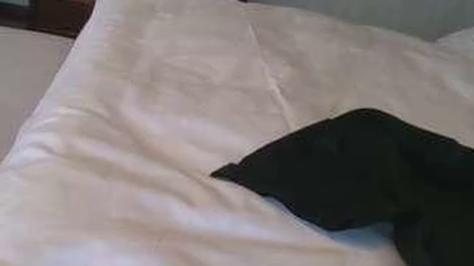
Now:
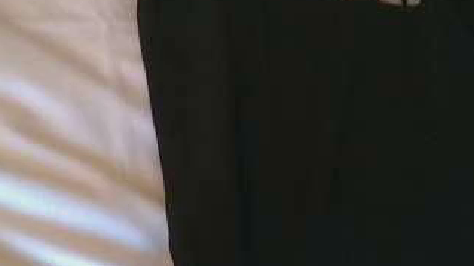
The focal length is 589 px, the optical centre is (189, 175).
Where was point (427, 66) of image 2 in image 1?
out of view
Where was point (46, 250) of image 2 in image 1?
out of view
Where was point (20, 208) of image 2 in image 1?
out of view
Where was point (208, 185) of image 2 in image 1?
out of view
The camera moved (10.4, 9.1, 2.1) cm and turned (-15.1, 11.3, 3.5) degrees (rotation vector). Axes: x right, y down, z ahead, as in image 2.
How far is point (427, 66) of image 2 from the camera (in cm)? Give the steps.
Match in image 1: out of view, so can't triangulate
Depth by eye: about 48.4 cm
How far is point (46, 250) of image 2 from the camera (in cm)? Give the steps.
Match in image 1: out of view, so can't triangulate
Depth by eye: about 26.2 cm
